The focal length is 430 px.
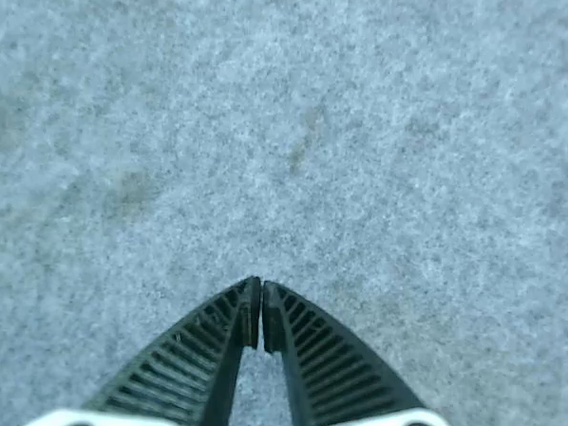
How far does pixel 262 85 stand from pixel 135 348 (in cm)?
9.7

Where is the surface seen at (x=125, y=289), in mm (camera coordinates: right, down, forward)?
(-52, 25, 142)

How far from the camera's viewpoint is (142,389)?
83mm

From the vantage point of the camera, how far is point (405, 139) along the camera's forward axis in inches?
5.56

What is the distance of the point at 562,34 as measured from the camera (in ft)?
0.464

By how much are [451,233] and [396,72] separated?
0.057 m

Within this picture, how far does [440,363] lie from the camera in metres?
0.130

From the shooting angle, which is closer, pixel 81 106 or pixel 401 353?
pixel 401 353

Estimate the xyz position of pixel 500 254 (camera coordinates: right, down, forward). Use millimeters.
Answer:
(68, 13, 133)

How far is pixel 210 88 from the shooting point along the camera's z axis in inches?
5.93

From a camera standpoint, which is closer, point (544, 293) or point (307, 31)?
point (544, 293)

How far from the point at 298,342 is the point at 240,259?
1.82 inches

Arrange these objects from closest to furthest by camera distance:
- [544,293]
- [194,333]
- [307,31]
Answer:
1. [194,333]
2. [544,293]
3. [307,31]

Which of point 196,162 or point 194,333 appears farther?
point 196,162

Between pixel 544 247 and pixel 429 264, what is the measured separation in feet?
0.117

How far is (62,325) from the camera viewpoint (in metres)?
0.143

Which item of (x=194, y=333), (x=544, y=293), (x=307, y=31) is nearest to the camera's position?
(x=194, y=333)

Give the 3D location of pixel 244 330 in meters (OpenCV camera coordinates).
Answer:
(-0.010, 0.030, 0.110)

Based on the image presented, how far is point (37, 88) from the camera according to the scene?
156mm

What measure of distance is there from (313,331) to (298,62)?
0.093 metres

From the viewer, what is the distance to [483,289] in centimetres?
13.2

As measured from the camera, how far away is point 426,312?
13.2 cm

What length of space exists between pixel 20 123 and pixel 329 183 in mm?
112
